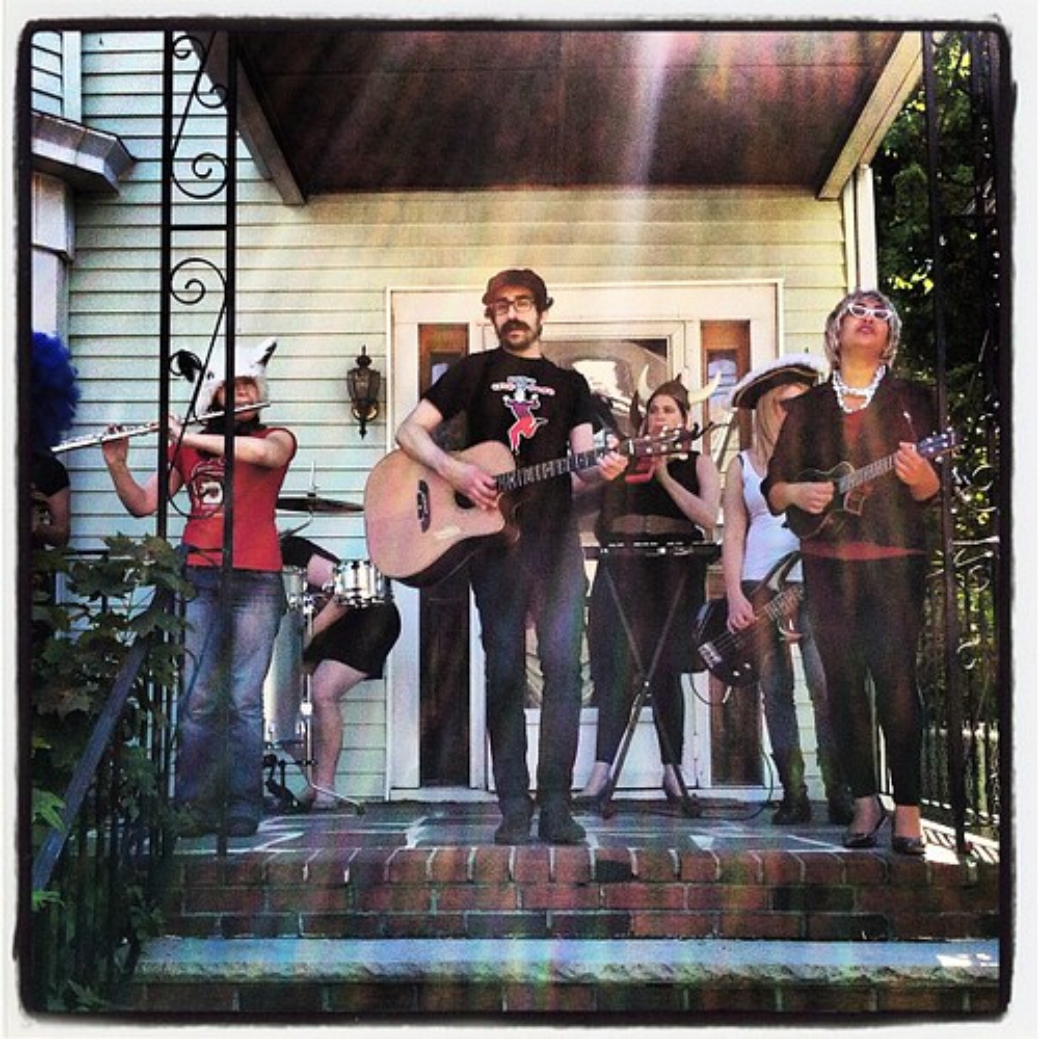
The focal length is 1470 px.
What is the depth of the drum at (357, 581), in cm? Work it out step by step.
Edge pixels: (329, 586), (390, 586)
True size ≈ 21.5 cm
Apparent size = 390 − 329 = 61 px
Distance = focal length × true size ÷ apparent size = 1470 × 21.5 ÷ 61 = 518.1 cm
